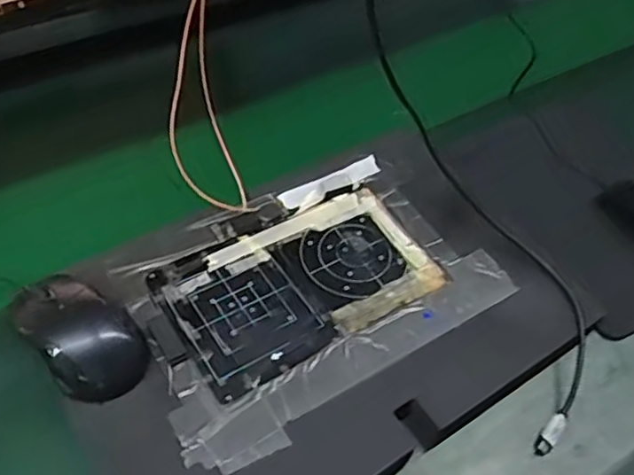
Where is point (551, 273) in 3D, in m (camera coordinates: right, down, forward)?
(0.196, 0.030, 0.542)

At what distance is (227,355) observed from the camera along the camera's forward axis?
47.5 centimetres

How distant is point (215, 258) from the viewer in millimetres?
530

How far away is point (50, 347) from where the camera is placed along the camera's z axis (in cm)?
43.7

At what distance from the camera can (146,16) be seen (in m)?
0.766

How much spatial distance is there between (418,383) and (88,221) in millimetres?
412

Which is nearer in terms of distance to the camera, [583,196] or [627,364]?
[627,364]

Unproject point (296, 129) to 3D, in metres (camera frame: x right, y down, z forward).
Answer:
(-0.020, -0.107, 0.650)

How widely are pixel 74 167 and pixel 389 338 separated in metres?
0.442

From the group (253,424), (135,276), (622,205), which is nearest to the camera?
(253,424)

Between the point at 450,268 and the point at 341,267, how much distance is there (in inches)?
3.59

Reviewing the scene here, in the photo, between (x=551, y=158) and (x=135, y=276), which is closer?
(x=135, y=276)

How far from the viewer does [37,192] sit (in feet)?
2.438

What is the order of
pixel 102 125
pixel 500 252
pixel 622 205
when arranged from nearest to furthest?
pixel 500 252, pixel 622 205, pixel 102 125

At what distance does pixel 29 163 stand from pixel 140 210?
0.434 ft

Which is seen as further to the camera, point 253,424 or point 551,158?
point 551,158

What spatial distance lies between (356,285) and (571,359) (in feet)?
0.594

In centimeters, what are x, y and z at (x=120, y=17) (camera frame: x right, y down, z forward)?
(-22.7, -25.4, 75.7)

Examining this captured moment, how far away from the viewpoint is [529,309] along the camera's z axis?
1.807 feet

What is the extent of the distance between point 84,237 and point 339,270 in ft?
1.188

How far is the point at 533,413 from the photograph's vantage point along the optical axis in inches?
19.54

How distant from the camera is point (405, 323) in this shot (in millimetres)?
501

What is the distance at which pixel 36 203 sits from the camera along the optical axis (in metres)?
0.745
